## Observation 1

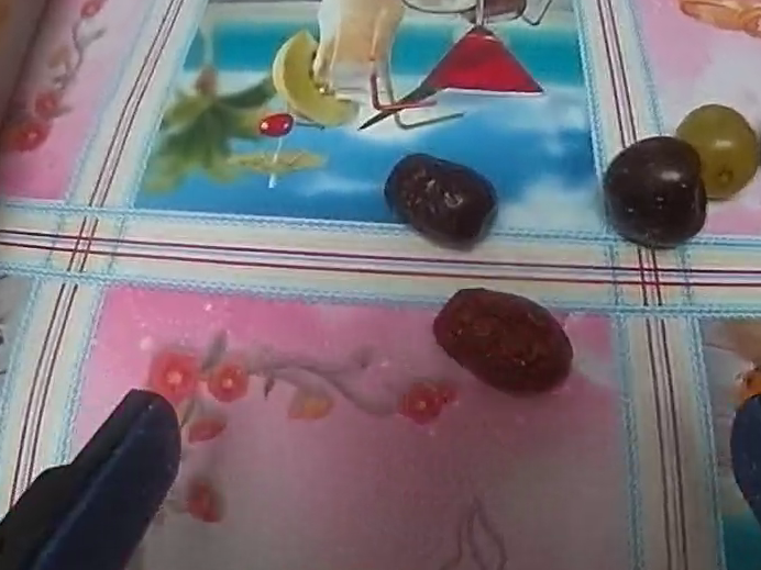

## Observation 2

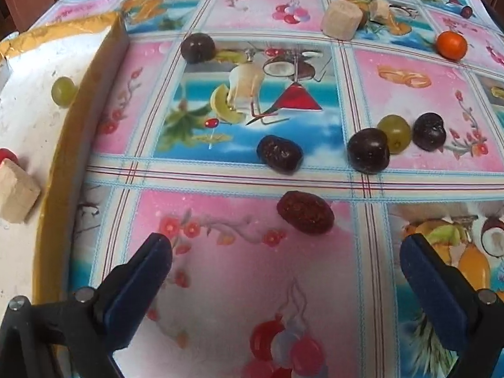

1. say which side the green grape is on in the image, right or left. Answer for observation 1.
right
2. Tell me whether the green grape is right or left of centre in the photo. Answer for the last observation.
right
